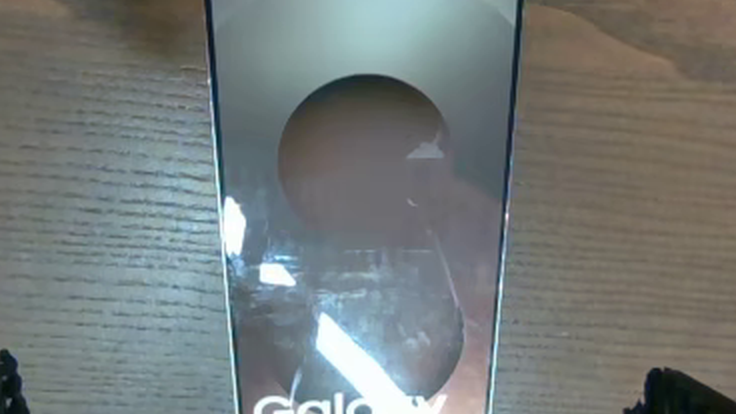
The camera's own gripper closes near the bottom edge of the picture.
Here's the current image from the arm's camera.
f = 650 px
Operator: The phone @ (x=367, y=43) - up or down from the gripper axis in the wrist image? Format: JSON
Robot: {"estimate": "up"}
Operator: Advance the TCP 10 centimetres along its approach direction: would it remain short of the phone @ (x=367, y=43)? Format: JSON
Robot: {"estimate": false}
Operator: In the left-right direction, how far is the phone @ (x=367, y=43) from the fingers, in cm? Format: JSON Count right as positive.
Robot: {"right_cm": 0.6}
